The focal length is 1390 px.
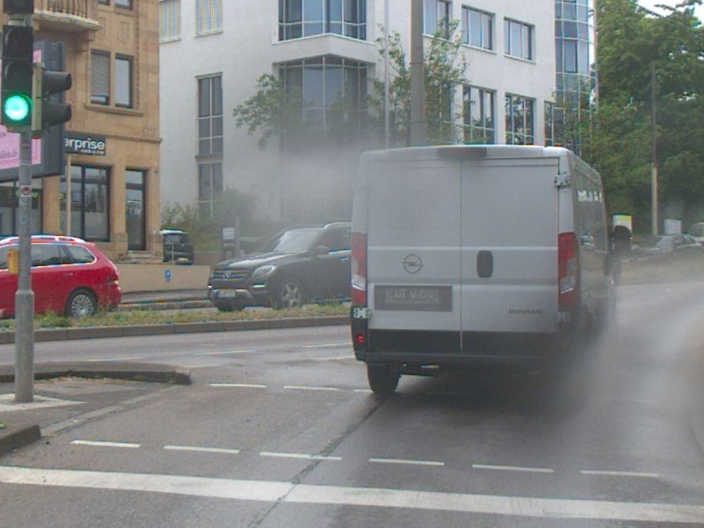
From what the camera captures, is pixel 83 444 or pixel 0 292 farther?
pixel 0 292

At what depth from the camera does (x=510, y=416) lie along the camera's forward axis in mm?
11607

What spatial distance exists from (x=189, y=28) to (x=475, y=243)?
48.9m

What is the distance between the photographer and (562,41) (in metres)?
70.7

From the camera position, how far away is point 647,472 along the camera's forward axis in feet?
29.6

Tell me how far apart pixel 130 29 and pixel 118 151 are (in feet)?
13.5

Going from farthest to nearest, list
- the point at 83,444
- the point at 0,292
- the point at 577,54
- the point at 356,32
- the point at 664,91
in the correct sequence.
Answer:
the point at 664,91, the point at 577,54, the point at 356,32, the point at 0,292, the point at 83,444

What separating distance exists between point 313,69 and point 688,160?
78.3 feet

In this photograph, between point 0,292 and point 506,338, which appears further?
point 0,292

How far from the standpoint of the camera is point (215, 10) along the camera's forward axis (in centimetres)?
5826

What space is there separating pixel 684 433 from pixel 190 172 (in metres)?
49.2

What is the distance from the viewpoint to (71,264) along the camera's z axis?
76.6 feet

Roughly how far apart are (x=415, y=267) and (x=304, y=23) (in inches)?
1798

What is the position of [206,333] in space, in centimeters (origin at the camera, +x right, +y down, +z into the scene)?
(-215, 98, 2041)

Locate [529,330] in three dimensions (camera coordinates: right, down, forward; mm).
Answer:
(1460, 522, 11700)

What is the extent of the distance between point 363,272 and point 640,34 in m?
70.2

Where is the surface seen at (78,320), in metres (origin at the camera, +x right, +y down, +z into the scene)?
(-4.07, 0.81, 20.43)

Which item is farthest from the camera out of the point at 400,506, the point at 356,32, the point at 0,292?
the point at 356,32

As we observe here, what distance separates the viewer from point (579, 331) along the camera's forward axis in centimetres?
1166

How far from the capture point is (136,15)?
47.0m

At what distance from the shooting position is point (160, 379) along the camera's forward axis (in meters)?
13.2

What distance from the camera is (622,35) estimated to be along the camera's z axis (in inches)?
3098
